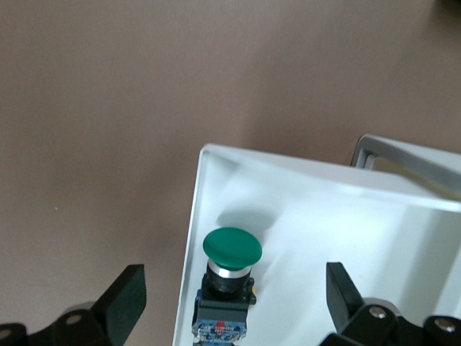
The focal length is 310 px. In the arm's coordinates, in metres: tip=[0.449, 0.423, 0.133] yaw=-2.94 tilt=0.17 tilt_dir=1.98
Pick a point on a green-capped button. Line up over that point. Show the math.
Green-capped button: at (232, 247)
Where the gripper would land: (236, 239)
Error right in the picture ≈ -0.003 m
Error up in the picture ≈ -0.004 m
Picture right, in the arm's axes = (cos(yaw), sin(yaw)) = (cos(-2.94), sin(-2.94)) = (-0.980, -0.200)
Picture up, in the arm's axes = (-sin(yaw), cos(yaw)) = (0.200, -0.980)
Move = error right × picture right + error up × picture up = -0.003 × (-0.980, -0.200) + (-0.004) × (0.200, -0.980) = (0.002, 0.005) m
New position = tip + move = (0.449, 0.423) + (0.002, 0.005) = (0.451, 0.428) m
Distance to move = √(0.002² + 0.005²) = 0.005 m
Lined up before the move (within 0.02 m)? 0.005 < 0.02, so yes
